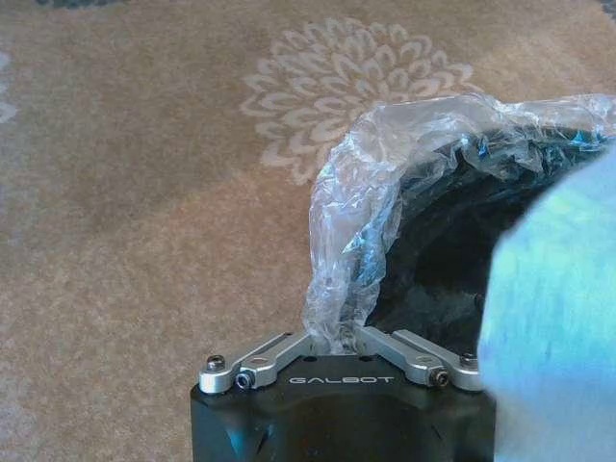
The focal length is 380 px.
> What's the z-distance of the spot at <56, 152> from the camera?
Looks like 0.491 m.
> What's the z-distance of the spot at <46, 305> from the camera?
Looks like 0.413 m.
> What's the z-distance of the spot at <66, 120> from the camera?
Looks like 0.514 m.
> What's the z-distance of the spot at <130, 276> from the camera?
Looks like 0.442 m.
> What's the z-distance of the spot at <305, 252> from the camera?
Looks like 0.495 m.
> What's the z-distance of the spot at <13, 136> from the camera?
Looks like 0.490 m.
